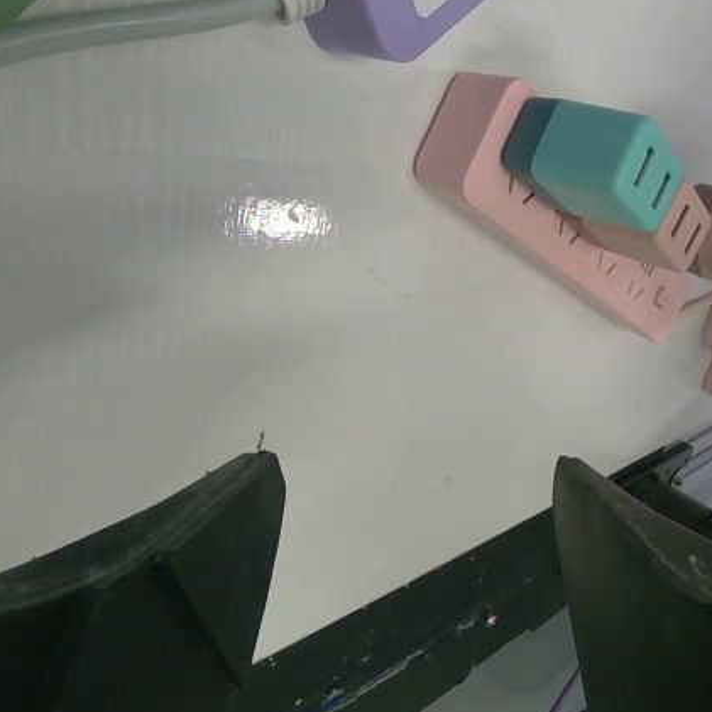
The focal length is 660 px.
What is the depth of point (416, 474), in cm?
32.1
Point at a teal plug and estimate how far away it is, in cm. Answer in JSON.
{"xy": [602, 164], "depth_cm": 19.9}
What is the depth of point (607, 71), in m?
0.290
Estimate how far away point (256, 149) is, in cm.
19.0
